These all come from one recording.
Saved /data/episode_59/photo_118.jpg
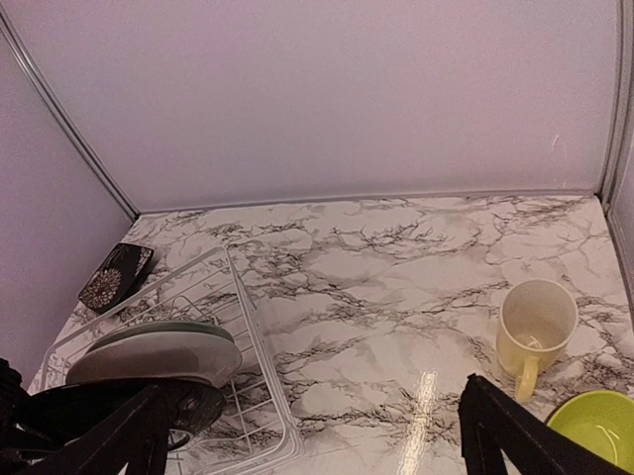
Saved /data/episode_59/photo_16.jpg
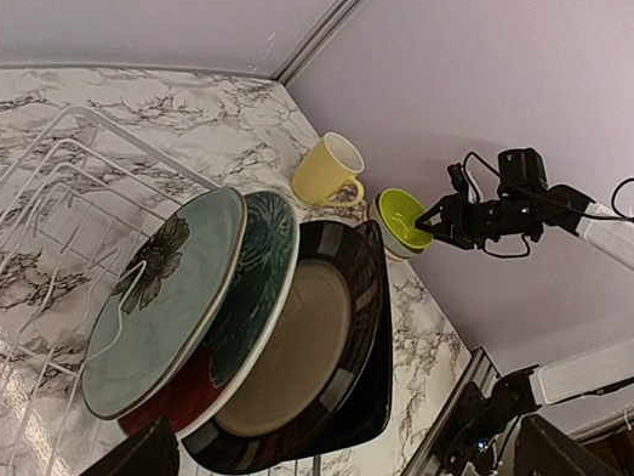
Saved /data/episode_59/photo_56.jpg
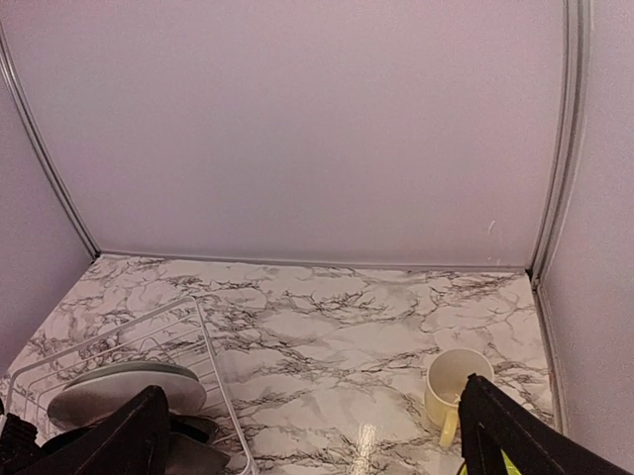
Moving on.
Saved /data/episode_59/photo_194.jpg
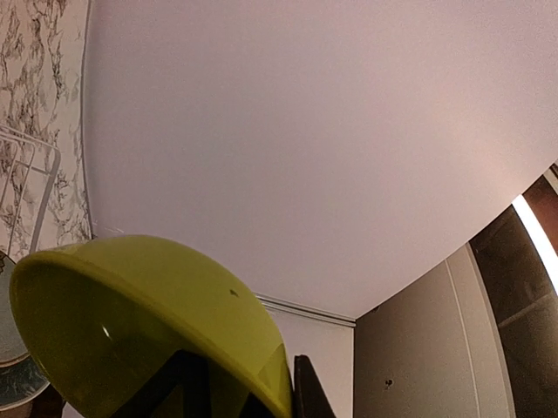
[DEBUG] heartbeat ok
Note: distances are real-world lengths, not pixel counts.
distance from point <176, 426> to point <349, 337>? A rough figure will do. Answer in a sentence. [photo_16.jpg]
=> A straight line from point <176, 426> to point <349, 337> would be 5 inches long.
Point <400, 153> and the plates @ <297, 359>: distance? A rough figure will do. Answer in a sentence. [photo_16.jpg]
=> The direct distance between point <400, 153> and the plates @ <297, 359> works out to 23 inches.
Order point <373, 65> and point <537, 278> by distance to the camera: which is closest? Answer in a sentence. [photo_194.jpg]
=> Between point <373, 65> and point <537, 278>, the one closer to the camera is point <373, 65>.
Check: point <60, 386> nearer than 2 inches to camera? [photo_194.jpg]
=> No.
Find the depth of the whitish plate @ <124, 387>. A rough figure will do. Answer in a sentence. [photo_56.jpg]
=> The whitish plate @ <124, 387> lies at roughly 12 inches from the camera.
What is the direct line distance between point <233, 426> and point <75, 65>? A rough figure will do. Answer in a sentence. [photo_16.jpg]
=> Point <75, 65> lies at a distance from point <233, 426> of about 21 inches.
